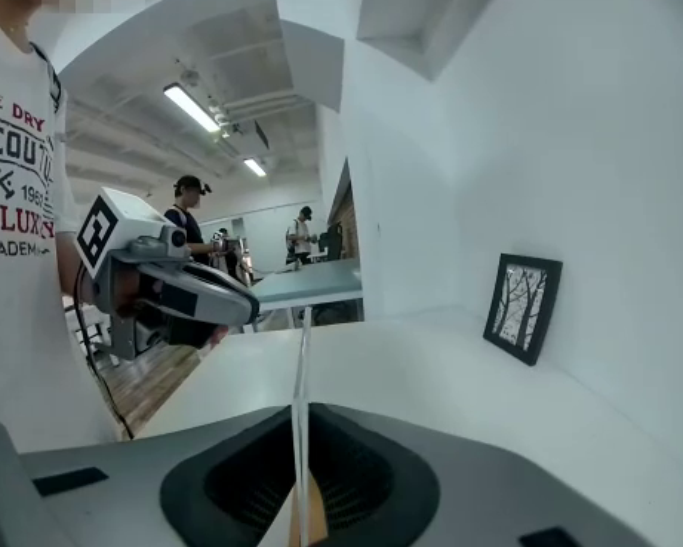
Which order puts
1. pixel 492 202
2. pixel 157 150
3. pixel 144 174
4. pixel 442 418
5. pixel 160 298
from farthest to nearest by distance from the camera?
pixel 144 174, pixel 157 150, pixel 492 202, pixel 442 418, pixel 160 298

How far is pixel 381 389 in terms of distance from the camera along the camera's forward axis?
0.294m

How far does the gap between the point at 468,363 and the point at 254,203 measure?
4.340 meters

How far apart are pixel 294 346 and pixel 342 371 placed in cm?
14.1

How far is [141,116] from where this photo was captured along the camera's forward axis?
192.5cm

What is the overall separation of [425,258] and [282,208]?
3852 millimetres

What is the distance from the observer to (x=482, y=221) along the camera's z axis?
0.428 m

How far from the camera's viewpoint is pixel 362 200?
0.690m

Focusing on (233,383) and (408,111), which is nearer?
(233,383)

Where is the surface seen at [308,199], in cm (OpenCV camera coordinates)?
(-57.6, -137.0, 403.7)

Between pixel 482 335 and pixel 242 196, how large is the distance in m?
4.452

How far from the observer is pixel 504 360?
30.7cm

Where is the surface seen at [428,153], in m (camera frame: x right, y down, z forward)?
(0.208, -0.281, 0.495)

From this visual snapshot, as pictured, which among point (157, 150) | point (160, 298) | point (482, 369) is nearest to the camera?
point (160, 298)

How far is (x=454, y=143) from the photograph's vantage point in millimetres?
468

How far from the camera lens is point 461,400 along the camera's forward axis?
0.820ft

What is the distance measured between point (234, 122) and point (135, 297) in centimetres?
316.6

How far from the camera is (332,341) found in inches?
17.62

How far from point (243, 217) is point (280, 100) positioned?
7.390 ft

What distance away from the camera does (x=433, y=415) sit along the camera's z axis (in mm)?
234

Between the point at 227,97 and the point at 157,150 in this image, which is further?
the point at 157,150

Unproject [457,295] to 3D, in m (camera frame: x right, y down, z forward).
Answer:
(0.292, 0.052, 0.545)
